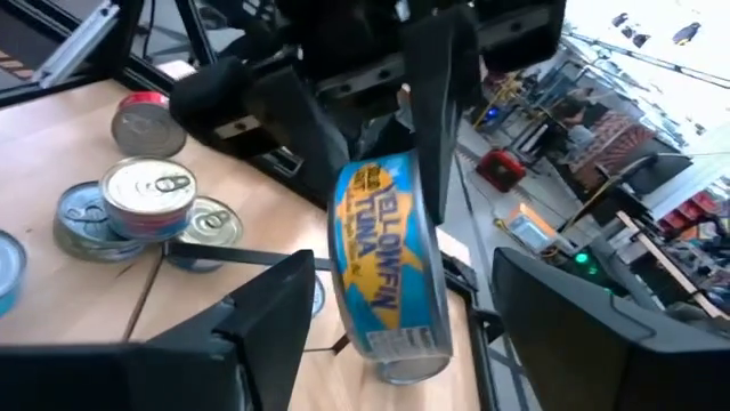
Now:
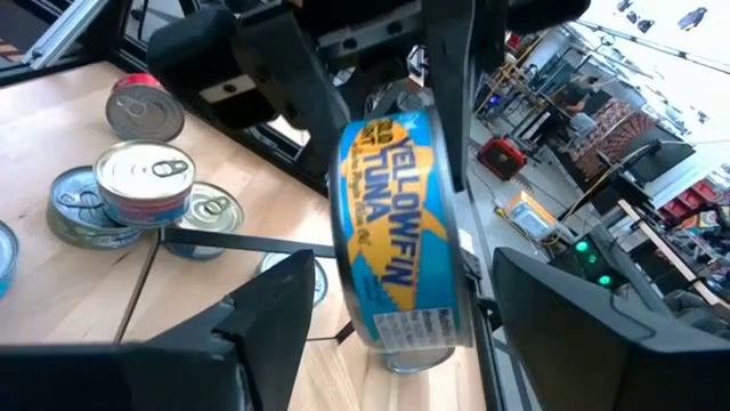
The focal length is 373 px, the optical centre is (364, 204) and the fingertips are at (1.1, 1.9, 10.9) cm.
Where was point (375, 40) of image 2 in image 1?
[368, 85]
